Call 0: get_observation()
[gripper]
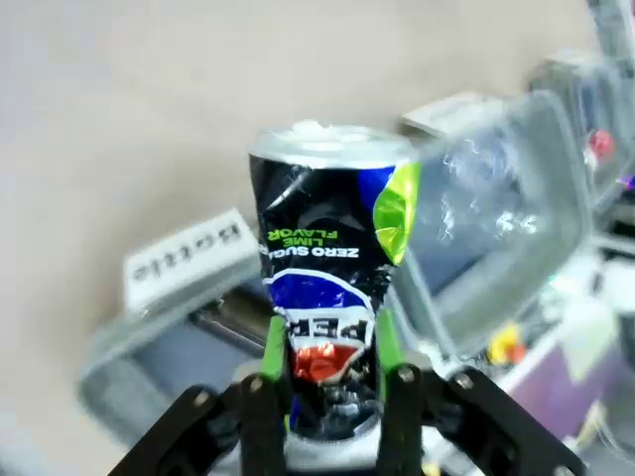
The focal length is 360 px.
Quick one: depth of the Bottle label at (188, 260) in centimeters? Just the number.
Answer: 27.0
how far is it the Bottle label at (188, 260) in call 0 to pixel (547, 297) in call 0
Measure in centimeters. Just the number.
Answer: 81.5
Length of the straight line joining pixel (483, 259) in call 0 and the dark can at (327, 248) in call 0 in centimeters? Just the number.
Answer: 41.4
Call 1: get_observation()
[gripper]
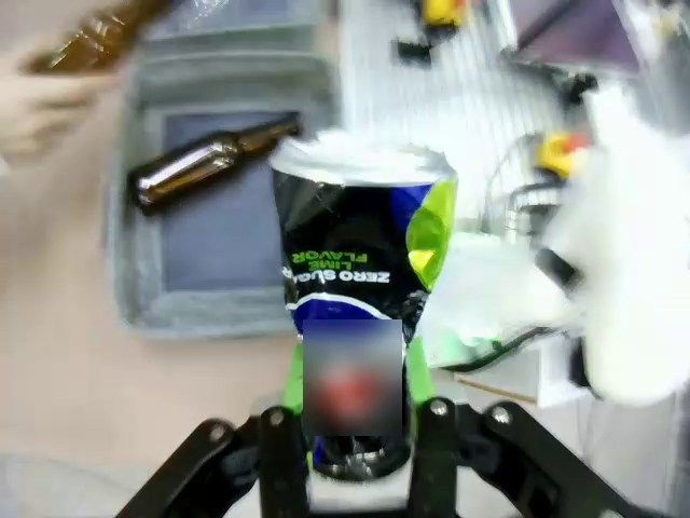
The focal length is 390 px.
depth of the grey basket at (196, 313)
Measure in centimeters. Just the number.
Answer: 37.8
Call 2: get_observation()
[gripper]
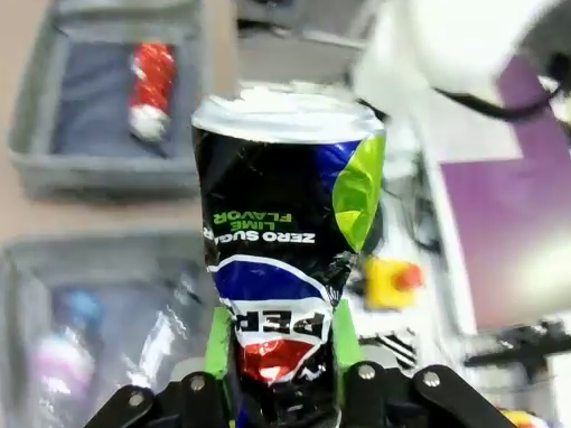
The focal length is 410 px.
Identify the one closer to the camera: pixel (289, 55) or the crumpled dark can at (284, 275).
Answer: crumpled dark can at (284, 275)
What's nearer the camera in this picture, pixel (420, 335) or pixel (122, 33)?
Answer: pixel (122, 33)
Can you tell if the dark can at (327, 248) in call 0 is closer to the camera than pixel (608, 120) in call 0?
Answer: yes
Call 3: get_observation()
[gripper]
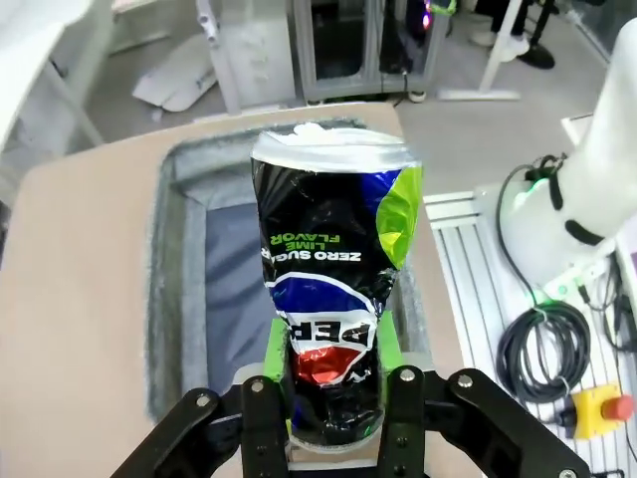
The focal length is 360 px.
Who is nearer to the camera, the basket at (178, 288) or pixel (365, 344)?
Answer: pixel (365, 344)
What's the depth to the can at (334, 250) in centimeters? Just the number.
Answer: 10.9
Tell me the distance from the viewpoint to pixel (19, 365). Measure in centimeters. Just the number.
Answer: 32.6
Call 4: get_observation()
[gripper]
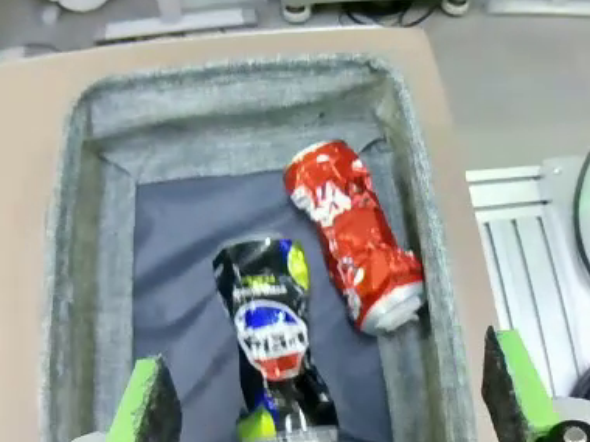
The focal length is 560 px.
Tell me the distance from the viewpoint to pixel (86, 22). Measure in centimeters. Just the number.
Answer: 152.7
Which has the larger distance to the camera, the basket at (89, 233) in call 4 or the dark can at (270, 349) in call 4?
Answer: basket
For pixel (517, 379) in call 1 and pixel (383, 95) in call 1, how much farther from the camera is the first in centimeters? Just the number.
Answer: 31.7
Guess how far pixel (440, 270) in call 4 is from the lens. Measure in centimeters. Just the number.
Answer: 29.7
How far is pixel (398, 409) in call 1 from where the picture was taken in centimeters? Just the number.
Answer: 12.5
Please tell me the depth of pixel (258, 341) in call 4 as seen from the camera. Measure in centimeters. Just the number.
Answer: 30.6
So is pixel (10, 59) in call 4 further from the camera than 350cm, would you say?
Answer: no
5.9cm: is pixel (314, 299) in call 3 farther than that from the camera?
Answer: yes
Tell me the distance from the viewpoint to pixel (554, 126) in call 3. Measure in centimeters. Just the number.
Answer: 146.5
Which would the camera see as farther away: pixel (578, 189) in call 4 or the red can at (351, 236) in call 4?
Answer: pixel (578, 189) in call 4
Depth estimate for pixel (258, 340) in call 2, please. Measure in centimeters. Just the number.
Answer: 12.8
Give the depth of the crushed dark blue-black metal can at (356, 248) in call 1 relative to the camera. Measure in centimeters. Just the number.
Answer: 11.7
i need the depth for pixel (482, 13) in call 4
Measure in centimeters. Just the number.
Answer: 154.3
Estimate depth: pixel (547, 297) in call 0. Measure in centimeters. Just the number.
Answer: 74.1
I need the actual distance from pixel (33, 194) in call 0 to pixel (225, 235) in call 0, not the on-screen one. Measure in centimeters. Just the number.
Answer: 18.5
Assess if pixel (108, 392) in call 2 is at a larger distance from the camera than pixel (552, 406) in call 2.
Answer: no
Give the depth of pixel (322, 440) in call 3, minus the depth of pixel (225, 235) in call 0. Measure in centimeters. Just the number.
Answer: -15.5
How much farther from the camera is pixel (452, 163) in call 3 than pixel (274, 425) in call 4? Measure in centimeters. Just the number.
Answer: 108.7
